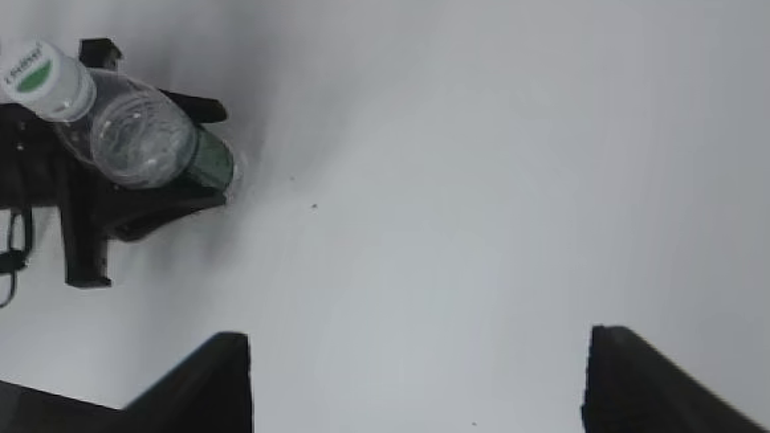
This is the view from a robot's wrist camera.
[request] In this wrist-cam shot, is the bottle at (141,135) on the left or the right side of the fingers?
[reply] left
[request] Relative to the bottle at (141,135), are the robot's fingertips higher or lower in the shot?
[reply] Lower.
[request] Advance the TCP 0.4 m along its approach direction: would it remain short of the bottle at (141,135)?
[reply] No.
